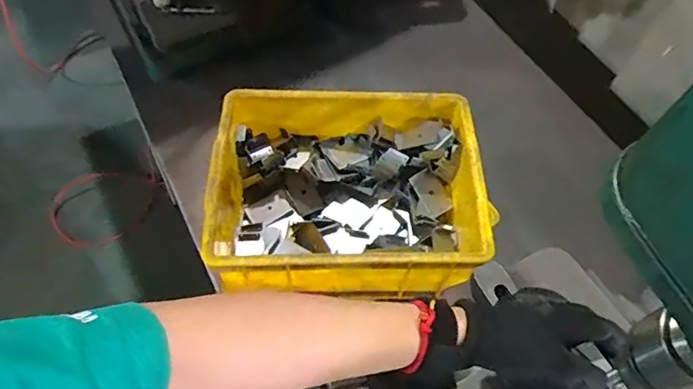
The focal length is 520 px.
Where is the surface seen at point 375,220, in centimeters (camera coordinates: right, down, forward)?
(4.0, 3.6, 72.9)

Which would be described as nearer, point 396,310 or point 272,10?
point 396,310

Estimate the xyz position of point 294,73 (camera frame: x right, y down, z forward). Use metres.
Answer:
(-0.107, -0.249, 1.072)

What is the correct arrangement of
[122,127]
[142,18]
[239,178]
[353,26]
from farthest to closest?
1. [122,127]
2. [353,26]
3. [142,18]
4. [239,178]

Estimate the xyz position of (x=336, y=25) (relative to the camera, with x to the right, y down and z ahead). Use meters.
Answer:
(-0.020, -0.357, 1.102)

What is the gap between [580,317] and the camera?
15.55 inches

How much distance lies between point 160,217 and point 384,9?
95.9cm

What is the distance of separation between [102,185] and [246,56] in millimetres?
833

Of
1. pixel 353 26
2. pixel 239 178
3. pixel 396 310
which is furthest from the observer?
pixel 353 26

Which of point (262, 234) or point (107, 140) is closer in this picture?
point (262, 234)

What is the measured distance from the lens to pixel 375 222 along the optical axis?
72.7 cm

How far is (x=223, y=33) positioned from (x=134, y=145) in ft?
3.15

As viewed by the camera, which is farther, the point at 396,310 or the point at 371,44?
the point at 371,44

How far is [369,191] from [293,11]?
0.52m

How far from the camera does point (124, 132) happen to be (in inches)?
71.27

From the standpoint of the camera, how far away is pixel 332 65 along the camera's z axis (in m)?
1.10

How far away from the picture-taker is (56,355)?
0.829 ft

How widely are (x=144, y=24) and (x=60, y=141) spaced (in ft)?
2.83

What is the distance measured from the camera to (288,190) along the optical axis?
743 millimetres

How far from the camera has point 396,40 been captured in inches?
44.76

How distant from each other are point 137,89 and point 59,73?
3.300 ft

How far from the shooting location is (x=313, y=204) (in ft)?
2.46

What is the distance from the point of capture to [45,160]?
1678mm
